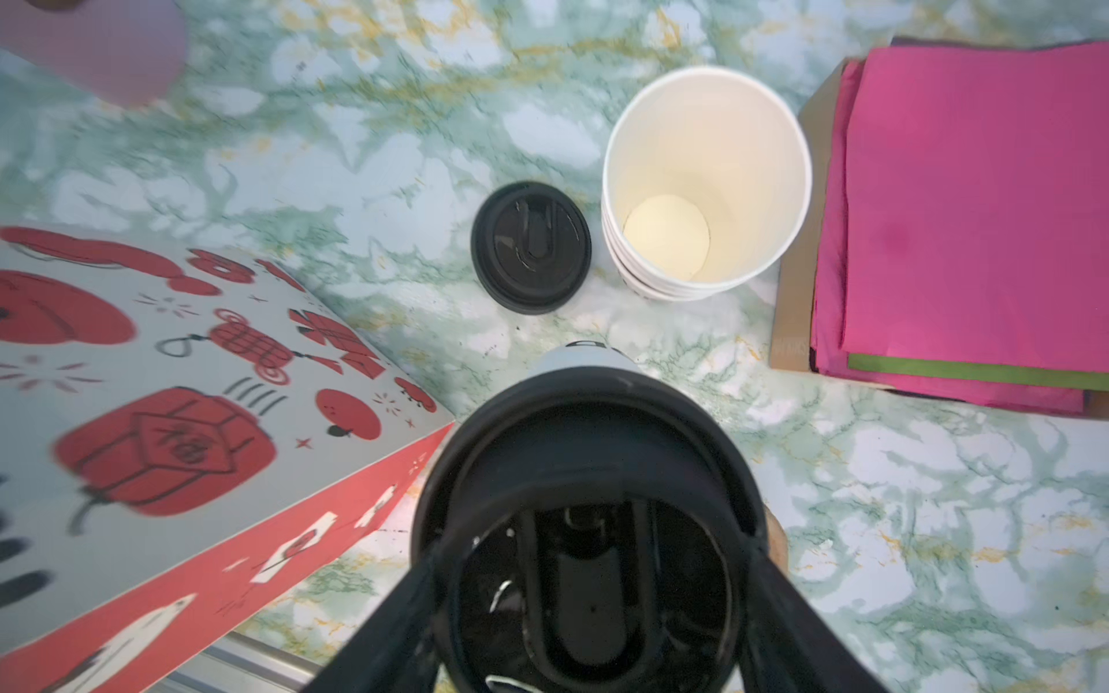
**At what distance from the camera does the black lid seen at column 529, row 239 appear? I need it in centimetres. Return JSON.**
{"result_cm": 26.9}

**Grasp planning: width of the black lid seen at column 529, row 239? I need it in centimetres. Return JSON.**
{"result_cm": 8.5}

